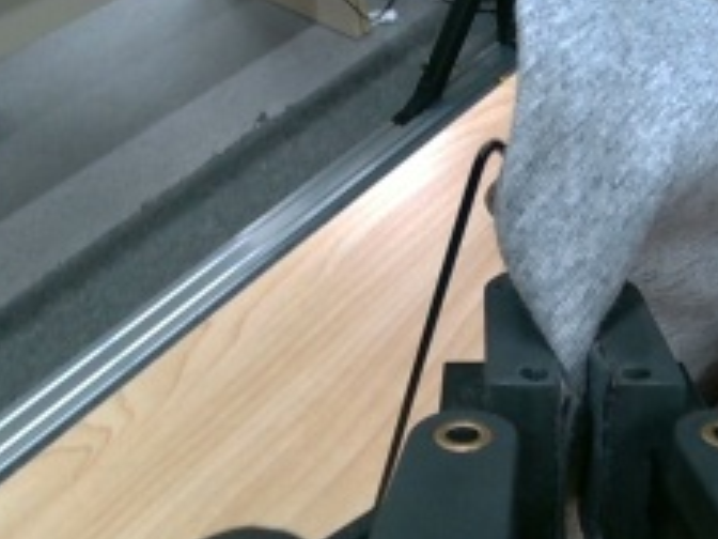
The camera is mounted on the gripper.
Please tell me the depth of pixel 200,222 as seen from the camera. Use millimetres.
roughly 1338 mm
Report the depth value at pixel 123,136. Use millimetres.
roughly 1551 mm
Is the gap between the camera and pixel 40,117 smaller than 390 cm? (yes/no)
yes
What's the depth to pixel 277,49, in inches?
roughly 65.8 in
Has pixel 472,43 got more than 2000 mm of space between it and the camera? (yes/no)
no
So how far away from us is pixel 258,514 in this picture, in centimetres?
roughly 32.3 cm
